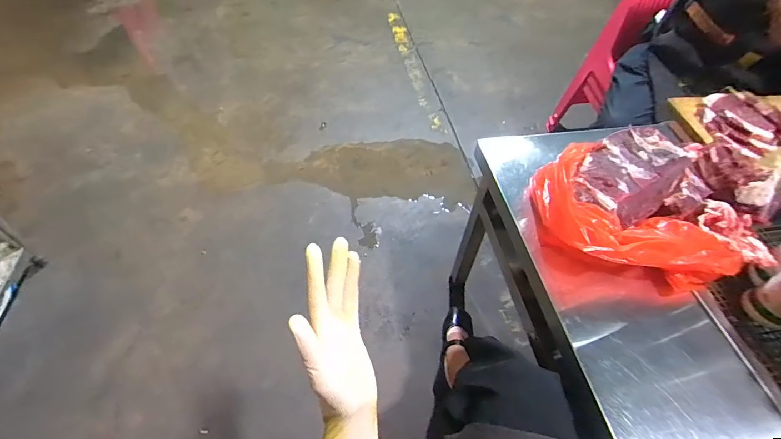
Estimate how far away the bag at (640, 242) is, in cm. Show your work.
Edge pixels: (541, 168), (697, 290)
Real size ~ 31.0 cm
Size in pixels = sqrt((697 - 541)**2 + (290 - 168)**2) = 198 px
Focal length ~ 380 px
Depth = focal length * real size / size in pixels = 380 * 31.0 / 198 = 59.5 cm
